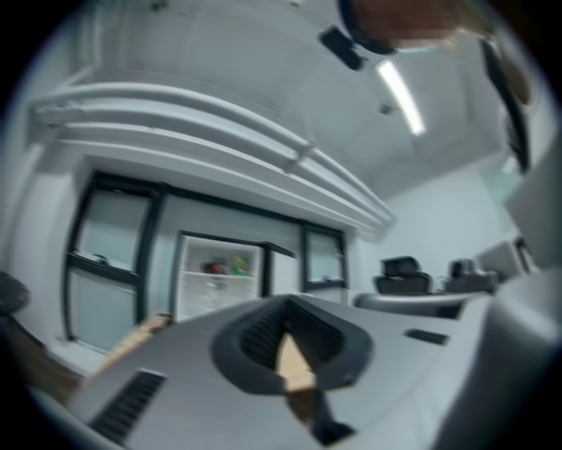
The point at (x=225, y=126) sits 0.84 metres from the camera.
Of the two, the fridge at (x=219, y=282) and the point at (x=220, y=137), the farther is the point at (x=220, y=137).
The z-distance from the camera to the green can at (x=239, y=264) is 0.67 metres.
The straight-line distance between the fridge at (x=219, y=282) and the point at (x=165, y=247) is 0.71 metres.
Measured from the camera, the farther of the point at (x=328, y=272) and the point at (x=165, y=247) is the point at (x=328, y=272).
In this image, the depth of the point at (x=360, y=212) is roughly 2.06 metres.
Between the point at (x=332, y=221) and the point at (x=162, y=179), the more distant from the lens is the point at (x=332, y=221).
